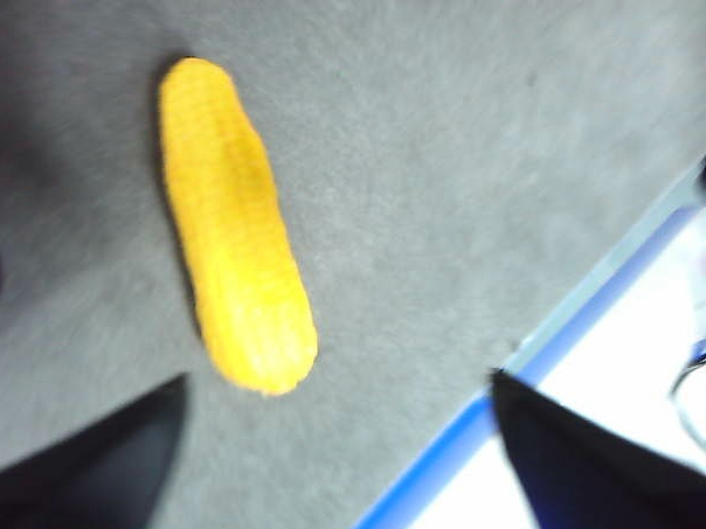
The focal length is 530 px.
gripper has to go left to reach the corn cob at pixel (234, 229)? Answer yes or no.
yes
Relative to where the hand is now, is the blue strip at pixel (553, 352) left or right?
right
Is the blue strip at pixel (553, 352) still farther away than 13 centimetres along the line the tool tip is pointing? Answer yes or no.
yes
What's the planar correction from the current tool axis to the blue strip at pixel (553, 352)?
right 0.134 metres, down 0.088 metres
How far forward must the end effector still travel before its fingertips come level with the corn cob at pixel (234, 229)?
0.082 metres
